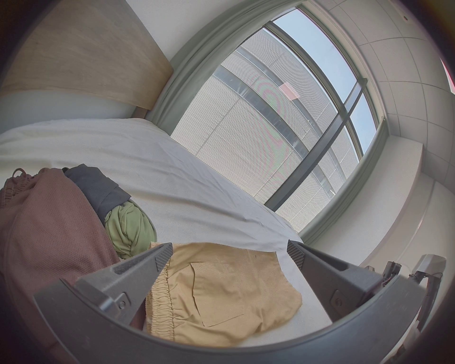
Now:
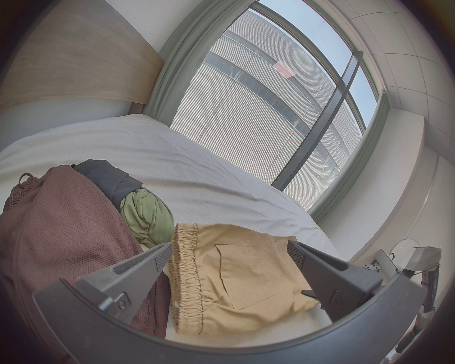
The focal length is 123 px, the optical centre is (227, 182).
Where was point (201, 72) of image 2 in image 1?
[209, 84]
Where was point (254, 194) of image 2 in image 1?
[246, 213]
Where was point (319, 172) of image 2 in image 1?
[314, 194]
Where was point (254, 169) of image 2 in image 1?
[249, 186]
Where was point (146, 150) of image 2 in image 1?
[142, 158]
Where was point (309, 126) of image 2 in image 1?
[308, 149]
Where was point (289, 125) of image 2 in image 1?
[289, 145]
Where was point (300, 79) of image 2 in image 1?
[303, 102]
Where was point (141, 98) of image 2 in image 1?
[146, 103]
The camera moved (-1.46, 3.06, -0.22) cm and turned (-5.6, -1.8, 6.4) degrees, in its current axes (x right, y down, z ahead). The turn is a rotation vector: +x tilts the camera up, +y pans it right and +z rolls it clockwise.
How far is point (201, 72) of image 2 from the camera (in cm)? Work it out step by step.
Same point in image 1: (209, 84)
Lens distortion: too large to triangulate
Depth ≈ 84.5 cm
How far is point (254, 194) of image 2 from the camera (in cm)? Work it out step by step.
Same point in image 1: (246, 213)
Lens distortion: small
With the camera's turn undone = (246, 213) rotated by (5.6, 1.8, -6.4) degrees = (252, 198)
Parallax in y = 198 - 194 = 4 px, too small to triangulate
Depth ≈ 72.3 cm
